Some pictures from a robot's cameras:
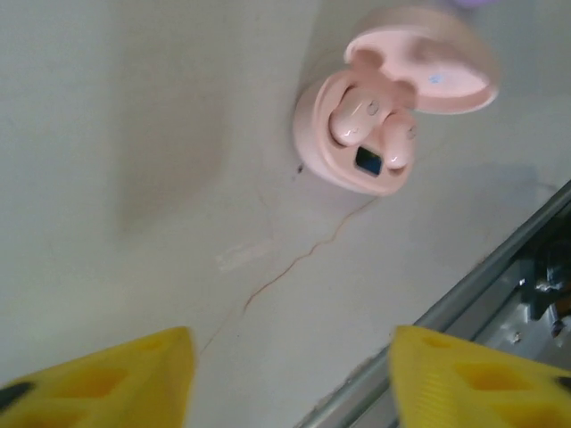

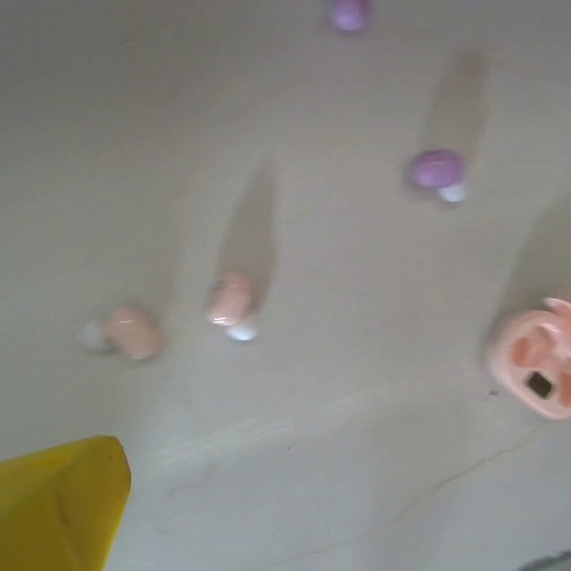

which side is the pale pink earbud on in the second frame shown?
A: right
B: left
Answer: B
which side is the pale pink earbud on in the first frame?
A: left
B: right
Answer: B
